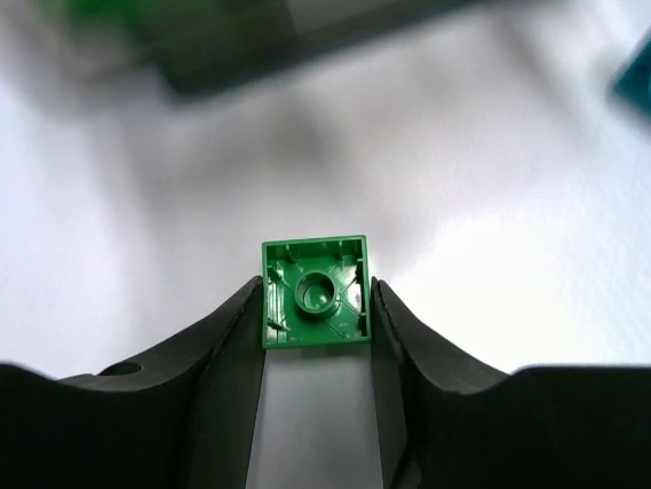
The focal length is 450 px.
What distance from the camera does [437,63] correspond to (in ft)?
0.58

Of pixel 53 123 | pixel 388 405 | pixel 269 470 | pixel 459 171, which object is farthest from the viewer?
pixel 53 123

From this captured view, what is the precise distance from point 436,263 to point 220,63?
110 mm

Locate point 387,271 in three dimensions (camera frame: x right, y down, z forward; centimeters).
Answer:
(2.1, 0.9, 15.5)

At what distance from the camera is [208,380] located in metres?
0.08

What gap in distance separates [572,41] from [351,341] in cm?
14.9

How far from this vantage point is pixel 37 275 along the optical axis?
16.8 cm

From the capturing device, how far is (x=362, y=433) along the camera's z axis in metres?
0.14

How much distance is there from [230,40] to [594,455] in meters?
0.17

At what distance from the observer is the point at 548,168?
159mm

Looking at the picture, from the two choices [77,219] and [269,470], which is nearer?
[269,470]

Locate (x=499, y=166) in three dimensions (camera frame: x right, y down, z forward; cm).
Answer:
(6.4, -2.8, 16.1)

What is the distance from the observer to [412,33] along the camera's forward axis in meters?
0.18

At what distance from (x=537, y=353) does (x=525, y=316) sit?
1.2cm

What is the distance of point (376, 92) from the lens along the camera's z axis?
0.578 ft

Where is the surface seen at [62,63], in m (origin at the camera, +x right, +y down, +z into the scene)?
(-0.115, -0.079, 0.197)

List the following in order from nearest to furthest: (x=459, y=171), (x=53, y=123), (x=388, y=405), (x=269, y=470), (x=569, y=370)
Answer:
(x=569, y=370), (x=388, y=405), (x=269, y=470), (x=459, y=171), (x=53, y=123)

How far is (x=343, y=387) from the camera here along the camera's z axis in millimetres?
145

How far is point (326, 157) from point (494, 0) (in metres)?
0.10

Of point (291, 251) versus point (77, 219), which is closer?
point (291, 251)

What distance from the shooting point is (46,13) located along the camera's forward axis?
0.676 feet

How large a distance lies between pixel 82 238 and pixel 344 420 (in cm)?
11.7

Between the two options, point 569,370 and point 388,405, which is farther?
point 388,405
